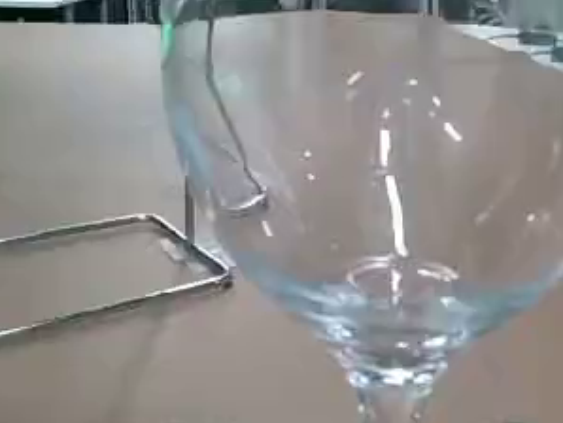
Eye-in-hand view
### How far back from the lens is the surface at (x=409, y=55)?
around 10.1 centimetres

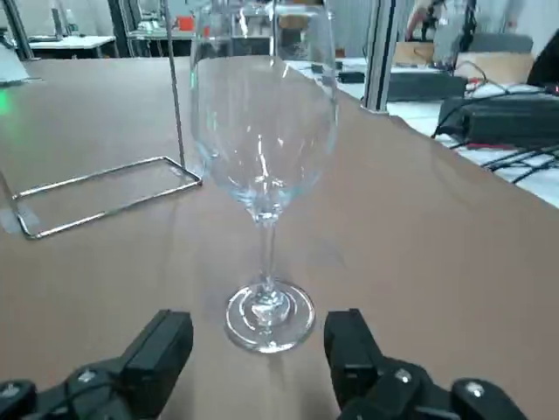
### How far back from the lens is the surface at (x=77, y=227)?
around 35.4 centimetres

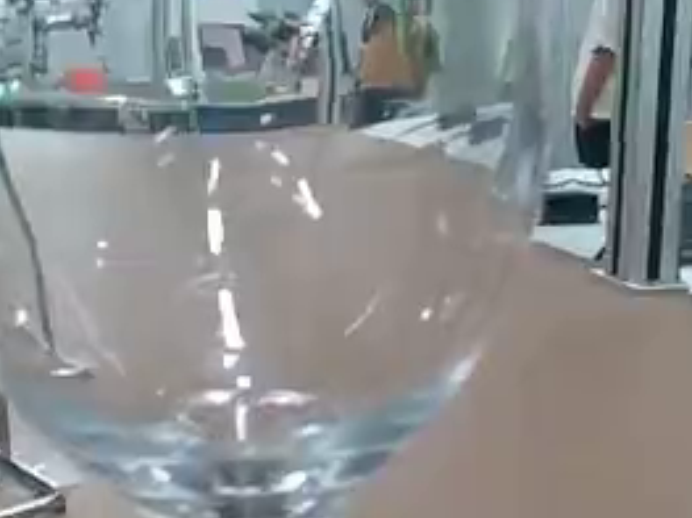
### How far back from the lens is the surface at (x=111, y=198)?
around 10.6 centimetres

